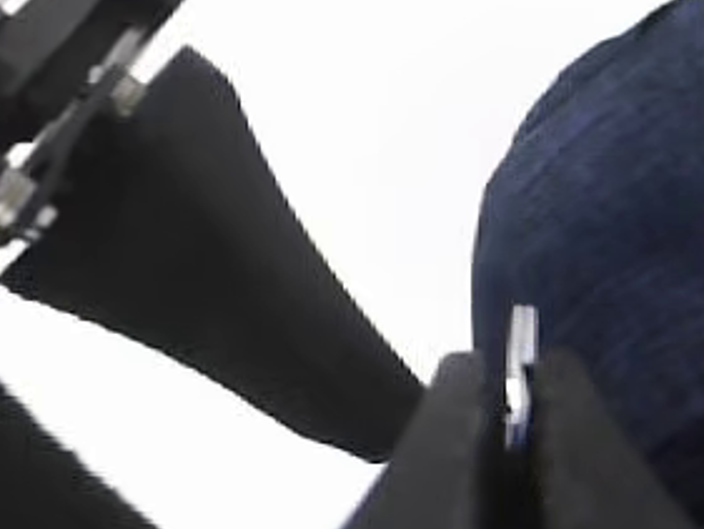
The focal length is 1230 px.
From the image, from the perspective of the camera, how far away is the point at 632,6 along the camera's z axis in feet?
1.484

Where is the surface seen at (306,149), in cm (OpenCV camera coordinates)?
(-1.8, -4.7, 50.3)

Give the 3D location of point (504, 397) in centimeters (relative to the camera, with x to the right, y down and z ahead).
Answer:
(1.3, 1.1, 10.6)

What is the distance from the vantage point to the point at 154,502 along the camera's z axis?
1.453ft

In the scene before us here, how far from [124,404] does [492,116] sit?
17.3 centimetres

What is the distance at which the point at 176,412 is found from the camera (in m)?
0.462

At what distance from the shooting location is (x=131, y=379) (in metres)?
0.483

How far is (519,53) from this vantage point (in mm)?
469

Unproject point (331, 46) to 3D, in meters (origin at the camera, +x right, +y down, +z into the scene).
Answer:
(-0.009, -0.094, 0.532)

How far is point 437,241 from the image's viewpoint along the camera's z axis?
1.438 feet

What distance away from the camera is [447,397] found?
10.6cm

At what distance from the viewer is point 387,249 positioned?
0.449 meters

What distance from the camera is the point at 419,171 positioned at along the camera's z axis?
46.3 centimetres

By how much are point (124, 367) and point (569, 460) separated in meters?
0.408
